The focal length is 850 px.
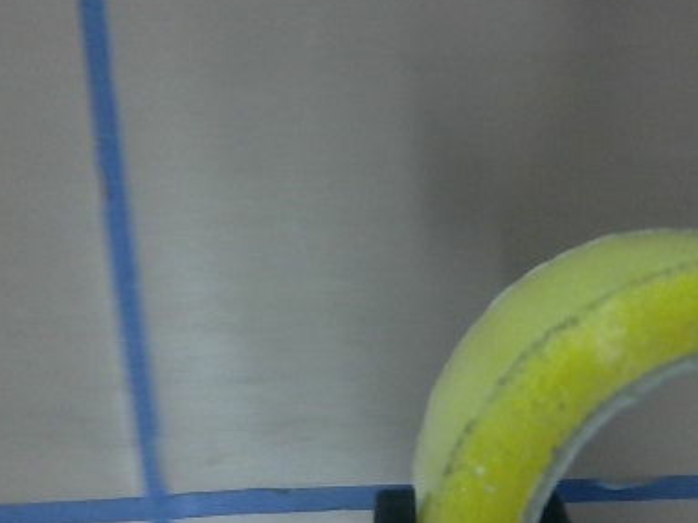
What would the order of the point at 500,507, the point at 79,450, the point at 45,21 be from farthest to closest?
the point at 79,450
the point at 45,21
the point at 500,507

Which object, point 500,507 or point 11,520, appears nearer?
point 500,507

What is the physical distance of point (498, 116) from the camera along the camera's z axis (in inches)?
12.94

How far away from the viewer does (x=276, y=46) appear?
330 mm

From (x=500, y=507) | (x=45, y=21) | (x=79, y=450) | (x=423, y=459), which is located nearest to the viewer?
(x=500, y=507)

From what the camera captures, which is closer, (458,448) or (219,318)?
(458,448)

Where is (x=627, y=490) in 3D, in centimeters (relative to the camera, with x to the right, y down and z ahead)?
(11.3, 9.4, 34.3)

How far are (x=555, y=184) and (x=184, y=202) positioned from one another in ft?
0.479

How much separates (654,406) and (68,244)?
241 mm

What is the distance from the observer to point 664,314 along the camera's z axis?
0.435 ft

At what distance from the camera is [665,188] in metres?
0.325

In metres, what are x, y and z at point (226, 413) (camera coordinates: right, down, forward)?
(-0.049, 0.061, 0.348)

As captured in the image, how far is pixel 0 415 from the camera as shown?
1.152ft

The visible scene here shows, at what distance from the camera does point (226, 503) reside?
0.352m

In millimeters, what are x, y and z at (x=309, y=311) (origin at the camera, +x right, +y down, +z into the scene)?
(-16, 20, 342)

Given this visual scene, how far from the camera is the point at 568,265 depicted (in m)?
0.185

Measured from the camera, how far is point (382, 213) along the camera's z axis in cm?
33.8

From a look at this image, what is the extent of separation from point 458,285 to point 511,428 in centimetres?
20.9

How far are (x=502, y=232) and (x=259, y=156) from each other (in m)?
0.100

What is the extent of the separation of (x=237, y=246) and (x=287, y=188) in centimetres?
3.0

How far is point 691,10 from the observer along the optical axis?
1.034 ft

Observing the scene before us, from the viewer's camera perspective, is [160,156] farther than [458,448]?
Yes

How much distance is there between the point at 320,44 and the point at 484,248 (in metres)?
0.103
